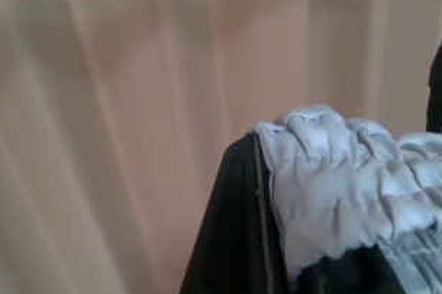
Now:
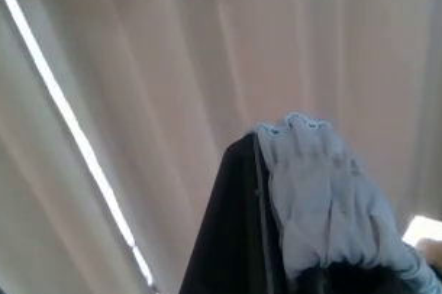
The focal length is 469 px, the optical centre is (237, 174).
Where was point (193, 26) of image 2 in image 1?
[68, 112]
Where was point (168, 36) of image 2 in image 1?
[40, 123]
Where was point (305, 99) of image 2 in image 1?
[192, 178]
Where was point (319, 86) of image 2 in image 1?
[206, 164]
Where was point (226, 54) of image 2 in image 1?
[107, 137]
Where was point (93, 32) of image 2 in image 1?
out of view
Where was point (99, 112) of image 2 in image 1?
out of view
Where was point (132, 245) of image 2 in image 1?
out of view
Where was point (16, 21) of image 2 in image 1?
out of view
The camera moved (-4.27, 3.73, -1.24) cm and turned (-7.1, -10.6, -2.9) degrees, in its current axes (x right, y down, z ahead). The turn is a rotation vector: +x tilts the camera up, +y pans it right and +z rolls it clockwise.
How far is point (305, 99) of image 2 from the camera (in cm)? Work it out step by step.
In image 1: (192, 178)
Lens distortion: small
Without the rotation = (192, 178) rotated by (7.1, 10.6, 2.9) degrees = (280, 119)
Disparity in x = 280 - 305 = -25 px
Pixels from centre = 280 - 237 = 43 px
Depth = (focal length * move right - pixels from centre * move ahead) / disparity = (469 * (-4.27) - 43 * (-1.24)) / (-25) = (-2002.63 - (-53.32)) / (-25) = -1949.31 / (-25) = 78.0 cm
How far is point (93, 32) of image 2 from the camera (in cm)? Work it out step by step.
In image 1: out of view, so can't triangulate
Estimated depth: about 63.8 cm
